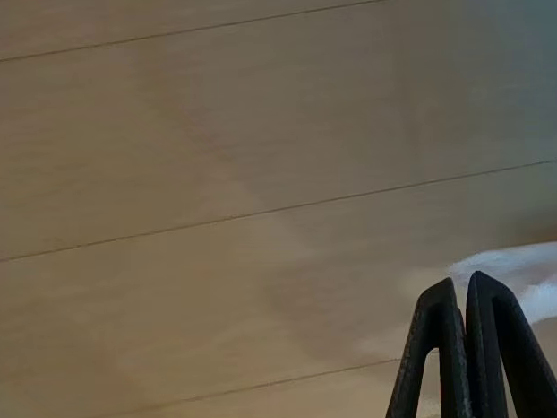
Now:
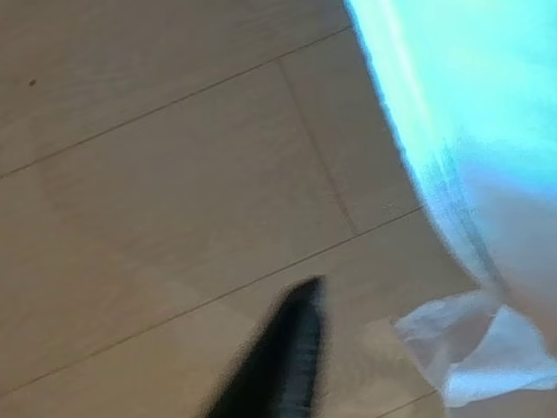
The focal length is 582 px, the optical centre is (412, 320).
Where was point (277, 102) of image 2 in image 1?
[377, 39]
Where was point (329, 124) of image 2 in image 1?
[420, 72]
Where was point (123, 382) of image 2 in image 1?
[169, 267]
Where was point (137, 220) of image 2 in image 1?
[220, 117]
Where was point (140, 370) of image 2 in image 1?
[188, 260]
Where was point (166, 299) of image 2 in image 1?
[229, 198]
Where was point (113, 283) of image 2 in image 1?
[184, 171]
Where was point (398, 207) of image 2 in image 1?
[464, 166]
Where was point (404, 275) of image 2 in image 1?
[453, 232]
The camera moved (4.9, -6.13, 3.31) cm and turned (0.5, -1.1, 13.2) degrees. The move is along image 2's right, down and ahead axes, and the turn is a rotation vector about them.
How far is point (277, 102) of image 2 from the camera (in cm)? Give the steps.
Same point in image 1: (377, 39)
Lens distortion: small
Without the rotation = (377, 39) rotated by (-0.5, 1.1, -13.2) degrees = (326, 60)
Parallax in x = 326 − 277 = 49 px
Pixels from centre = 326 − 412 = -86 px
Depth = (focal length × move right − pixels from centre × move ahead) ÷ parallax = (582 × 4.9 − (-86) × 3.31) ÷ 49 = (2851.8 − (-284.66)) ÷ 49 = 3136.46 ÷ 49 = 64.0 cm
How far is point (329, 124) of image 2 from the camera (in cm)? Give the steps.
Same point in image 1: (420, 72)
Lens distortion: small
Without the rotation = (420, 72) rotated by (-0.5, 1.1, -13.2) degrees = (375, 81)
Parallax in x = 375 − 329 = 46 px
Pixels from centre = 375 − 412 = -37 px
Depth = (focal length × move right − pixels from centre × move ahead) ÷ parallax = (582 × 4.9 − (-37) × 3.31) ÷ 46 = (2851.8 − (-122.47)) ÷ 46 = 2974.27 ÷ 46 = 64.7 cm
